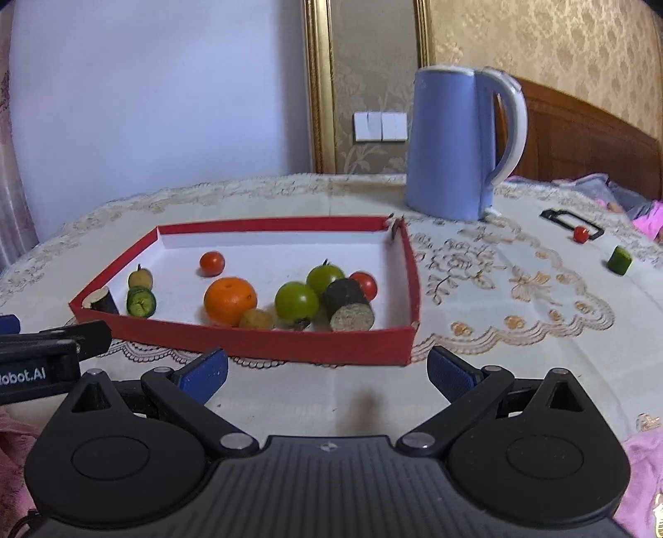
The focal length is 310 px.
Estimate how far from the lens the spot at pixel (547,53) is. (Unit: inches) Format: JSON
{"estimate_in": 31.1}
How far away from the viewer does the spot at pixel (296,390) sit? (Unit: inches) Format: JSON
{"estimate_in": 7.5}
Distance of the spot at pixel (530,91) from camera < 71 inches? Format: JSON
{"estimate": true}
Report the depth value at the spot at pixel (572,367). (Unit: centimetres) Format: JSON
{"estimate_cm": 17.5}
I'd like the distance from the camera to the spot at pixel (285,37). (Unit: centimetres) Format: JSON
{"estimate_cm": 74.7}
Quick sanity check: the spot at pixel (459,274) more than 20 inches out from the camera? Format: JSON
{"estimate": false}
